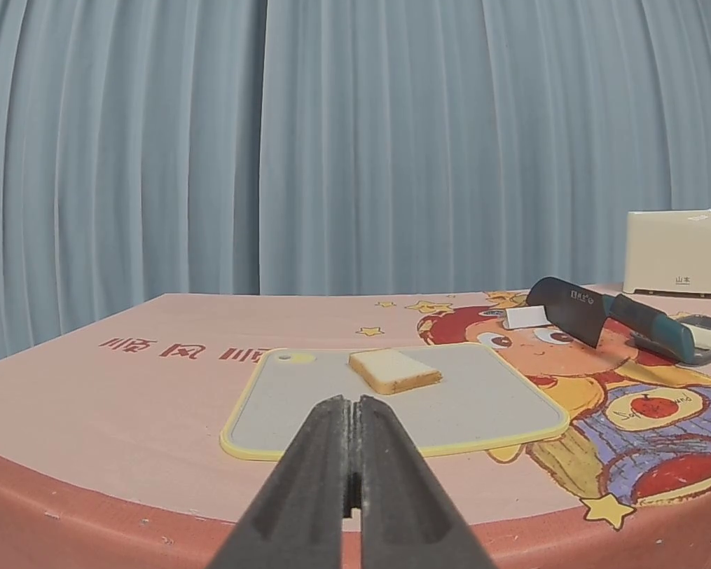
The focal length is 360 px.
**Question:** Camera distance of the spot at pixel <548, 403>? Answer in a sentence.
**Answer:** From where the picture was taken, the spot at pixel <548, 403> is about 10.9 inches away.

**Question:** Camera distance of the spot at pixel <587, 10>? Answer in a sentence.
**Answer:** From where the picture was taken, the spot at pixel <587, 10> is about 40.4 inches away.

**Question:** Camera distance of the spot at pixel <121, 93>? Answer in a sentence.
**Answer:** From where the picture was taken, the spot at pixel <121, 93> is about 43.2 inches away.

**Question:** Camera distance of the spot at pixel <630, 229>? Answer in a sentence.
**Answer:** From where the picture was taken, the spot at pixel <630, 229> is about 23.3 inches away.

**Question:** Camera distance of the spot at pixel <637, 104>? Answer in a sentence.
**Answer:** From where the picture was taken, the spot at pixel <637, 104> is about 43.2 inches away.

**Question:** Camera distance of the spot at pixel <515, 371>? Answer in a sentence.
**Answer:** From where the picture was taken, the spot at pixel <515, 371> is about 13.4 inches away.

